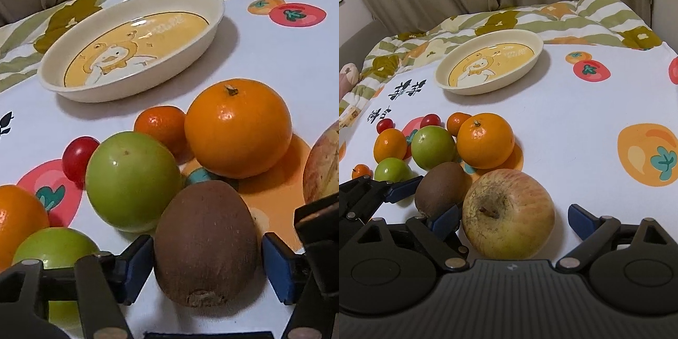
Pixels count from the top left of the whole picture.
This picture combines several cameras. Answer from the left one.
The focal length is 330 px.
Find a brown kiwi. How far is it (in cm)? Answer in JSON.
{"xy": [206, 242], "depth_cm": 13.1}
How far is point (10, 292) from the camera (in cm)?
8.1
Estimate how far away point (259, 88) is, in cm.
17.9
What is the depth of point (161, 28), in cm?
34.2
